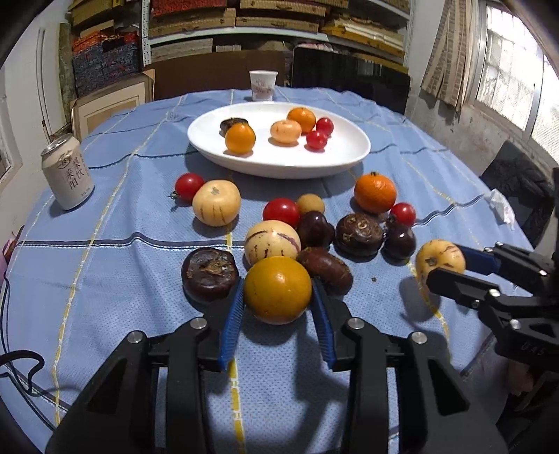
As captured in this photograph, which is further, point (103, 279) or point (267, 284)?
point (103, 279)

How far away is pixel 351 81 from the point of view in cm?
113.3

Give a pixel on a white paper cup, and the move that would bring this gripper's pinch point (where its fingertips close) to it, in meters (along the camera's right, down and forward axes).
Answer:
[263,85], offset (-0.033, -0.397, 0.318)

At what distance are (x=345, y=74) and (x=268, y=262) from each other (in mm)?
1505

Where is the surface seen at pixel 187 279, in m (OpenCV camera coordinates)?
(-0.057, 0.032, 0.126)

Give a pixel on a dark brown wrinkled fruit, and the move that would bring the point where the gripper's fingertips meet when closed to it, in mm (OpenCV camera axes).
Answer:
[210,274], offset (-42, -6, 1)

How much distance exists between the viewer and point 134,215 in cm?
17.8

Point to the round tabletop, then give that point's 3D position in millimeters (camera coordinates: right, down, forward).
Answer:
[105,217], at (-189, -15, 182)

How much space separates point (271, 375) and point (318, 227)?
0.108 m

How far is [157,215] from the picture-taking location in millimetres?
186

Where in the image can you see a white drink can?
(68, 176)

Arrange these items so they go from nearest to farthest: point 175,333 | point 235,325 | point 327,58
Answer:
point 175,333, point 235,325, point 327,58

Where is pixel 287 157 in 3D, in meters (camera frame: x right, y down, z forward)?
(0.013, -0.093, 0.263)

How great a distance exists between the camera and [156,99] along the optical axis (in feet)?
3.226

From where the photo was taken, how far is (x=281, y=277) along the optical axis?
10.2 cm

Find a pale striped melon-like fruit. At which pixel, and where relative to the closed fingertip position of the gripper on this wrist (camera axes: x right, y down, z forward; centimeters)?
[271, 243], offset (-0.3, -2.6, 0.9)

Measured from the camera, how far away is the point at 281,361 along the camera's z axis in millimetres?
113

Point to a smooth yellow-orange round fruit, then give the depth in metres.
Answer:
(278, 290), 0.100 metres

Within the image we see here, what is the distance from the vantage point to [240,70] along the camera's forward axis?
1033 mm

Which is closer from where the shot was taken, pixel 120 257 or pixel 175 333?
pixel 175 333

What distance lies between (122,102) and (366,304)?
1.486 m

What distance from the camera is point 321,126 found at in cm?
30.7

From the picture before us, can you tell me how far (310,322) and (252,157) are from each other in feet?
0.656
